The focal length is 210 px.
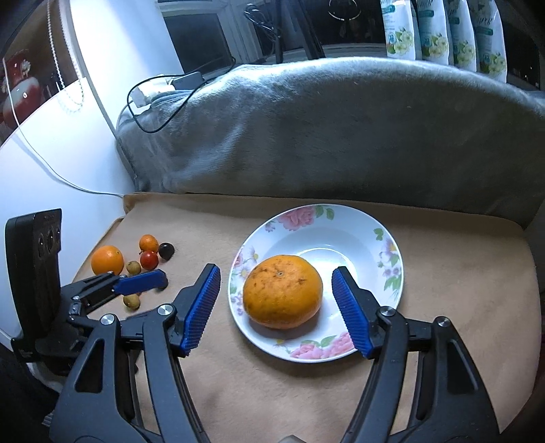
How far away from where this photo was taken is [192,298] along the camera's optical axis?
3.20 inches

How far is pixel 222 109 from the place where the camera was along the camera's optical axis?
0.235 meters

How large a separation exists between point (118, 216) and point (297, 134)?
0.500 meters

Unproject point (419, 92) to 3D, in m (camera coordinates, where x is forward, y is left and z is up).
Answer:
(0.134, -0.134, 0.114)

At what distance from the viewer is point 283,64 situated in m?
0.196

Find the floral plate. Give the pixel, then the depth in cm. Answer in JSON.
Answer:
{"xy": [391, 272], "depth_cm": 17.3}

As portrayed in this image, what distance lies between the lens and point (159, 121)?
0.285m

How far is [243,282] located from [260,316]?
6.3cm

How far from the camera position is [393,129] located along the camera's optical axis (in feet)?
0.566

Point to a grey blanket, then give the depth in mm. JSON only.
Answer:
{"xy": [324, 125], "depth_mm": 200}

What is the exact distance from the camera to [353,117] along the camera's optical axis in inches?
7.17

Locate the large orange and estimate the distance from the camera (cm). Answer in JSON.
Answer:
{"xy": [282, 291], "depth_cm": 15.9}

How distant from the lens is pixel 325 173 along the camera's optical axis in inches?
9.47

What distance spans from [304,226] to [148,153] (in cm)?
36.4

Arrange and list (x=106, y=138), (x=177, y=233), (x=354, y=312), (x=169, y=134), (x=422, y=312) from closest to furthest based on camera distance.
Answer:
(x=354, y=312)
(x=422, y=312)
(x=169, y=134)
(x=177, y=233)
(x=106, y=138)

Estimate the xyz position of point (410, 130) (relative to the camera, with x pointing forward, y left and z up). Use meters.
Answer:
(0.164, -0.136, 0.085)

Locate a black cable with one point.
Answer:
(184, 103)

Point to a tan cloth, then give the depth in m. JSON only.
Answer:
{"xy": [442, 306], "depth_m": 0.145}

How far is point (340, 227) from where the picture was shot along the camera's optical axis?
23.8 centimetres

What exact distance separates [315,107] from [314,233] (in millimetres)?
143

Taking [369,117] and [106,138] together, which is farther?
[106,138]

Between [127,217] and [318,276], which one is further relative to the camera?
[127,217]
